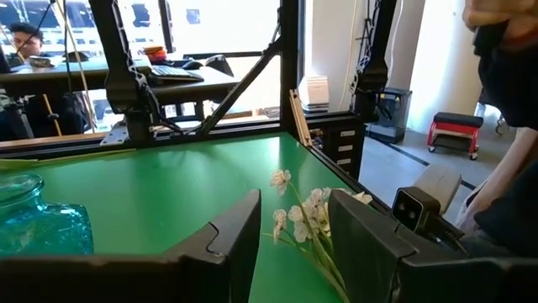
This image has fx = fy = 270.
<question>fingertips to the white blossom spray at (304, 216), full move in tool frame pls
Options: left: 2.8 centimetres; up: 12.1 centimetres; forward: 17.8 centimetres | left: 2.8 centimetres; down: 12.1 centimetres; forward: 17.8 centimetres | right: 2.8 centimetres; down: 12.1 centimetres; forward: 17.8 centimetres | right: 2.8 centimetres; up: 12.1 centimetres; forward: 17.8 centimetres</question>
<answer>right: 2.8 centimetres; down: 12.1 centimetres; forward: 17.8 centimetres</answer>
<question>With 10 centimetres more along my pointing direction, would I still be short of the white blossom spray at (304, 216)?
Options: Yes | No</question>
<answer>Yes</answer>
